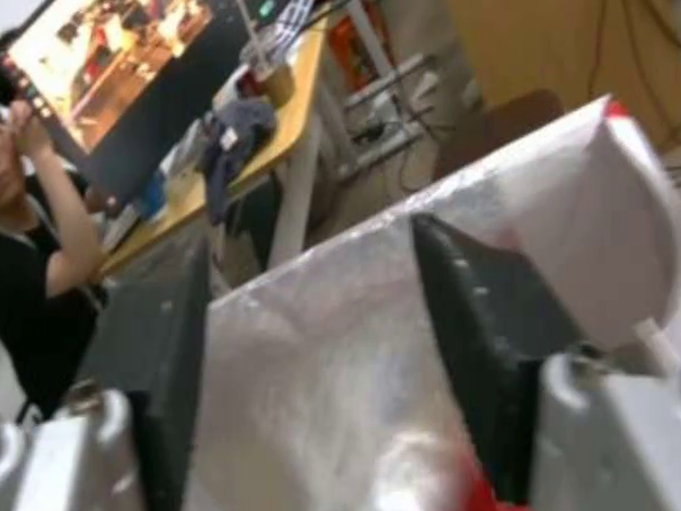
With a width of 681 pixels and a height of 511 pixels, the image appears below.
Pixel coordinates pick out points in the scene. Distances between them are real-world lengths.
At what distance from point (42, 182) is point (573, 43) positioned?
139.1 cm

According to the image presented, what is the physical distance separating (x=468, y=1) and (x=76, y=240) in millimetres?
1094

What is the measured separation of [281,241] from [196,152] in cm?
42.6

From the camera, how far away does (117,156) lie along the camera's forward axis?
3.791 feet

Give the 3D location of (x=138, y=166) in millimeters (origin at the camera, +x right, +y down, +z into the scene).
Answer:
(-456, -150, 1181)

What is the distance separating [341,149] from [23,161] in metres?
1.497

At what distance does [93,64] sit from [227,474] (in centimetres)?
99.4

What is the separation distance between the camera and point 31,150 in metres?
1.306

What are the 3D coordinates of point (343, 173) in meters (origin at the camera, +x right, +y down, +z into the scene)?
(0.002, -0.293, 2.605)

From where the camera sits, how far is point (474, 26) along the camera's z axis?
1.442m

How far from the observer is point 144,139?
1190mm

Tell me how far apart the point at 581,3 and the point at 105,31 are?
44.89 inches

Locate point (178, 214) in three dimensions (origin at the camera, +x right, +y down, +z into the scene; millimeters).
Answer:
(-380, -71, 1245)

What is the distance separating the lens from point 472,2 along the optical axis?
55.49 inches

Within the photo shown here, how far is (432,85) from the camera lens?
264.3cm

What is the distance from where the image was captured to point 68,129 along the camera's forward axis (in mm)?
1100

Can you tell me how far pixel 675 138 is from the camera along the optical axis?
1.617m

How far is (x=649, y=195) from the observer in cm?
20.8
